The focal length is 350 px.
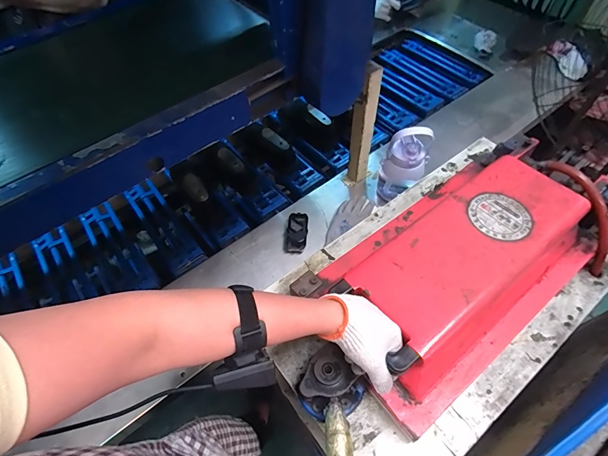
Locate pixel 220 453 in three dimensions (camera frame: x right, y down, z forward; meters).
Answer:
(-0.112, 0.303, 0.459)

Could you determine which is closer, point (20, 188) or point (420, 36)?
point (20, 188)

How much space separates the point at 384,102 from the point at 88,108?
0.936m

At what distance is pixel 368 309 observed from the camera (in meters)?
0.469

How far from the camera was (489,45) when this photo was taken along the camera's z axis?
1.326 meters

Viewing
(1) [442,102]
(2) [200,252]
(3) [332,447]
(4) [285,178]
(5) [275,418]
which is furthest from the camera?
(5) [275,418]

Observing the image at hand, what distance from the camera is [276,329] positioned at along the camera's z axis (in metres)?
0.377

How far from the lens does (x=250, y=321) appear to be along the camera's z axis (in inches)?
14.26

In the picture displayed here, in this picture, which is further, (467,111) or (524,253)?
(467,111)

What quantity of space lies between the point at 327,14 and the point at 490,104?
0.876 m

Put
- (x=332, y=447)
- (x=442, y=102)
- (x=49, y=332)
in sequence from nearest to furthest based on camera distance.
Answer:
(x=49, y=332) < (x=332, y=447) < (x=442, y=102)

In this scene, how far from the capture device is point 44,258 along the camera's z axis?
0.958m

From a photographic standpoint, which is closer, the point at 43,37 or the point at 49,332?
the point at 49,332

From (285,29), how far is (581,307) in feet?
2.302

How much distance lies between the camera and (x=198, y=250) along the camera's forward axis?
923 millimetres

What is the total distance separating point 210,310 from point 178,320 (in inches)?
1.22

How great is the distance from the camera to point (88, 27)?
72.5cm

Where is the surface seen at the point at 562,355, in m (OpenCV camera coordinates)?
(0.564, 0.279, 0.767)

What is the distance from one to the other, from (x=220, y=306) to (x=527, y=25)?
6.313 ft

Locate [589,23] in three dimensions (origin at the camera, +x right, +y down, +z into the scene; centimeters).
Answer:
(107.0, -76.3, 133.6)

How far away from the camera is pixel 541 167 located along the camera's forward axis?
650 millimetres

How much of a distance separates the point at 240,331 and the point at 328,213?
61.2cm

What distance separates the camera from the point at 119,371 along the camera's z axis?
28.6cm
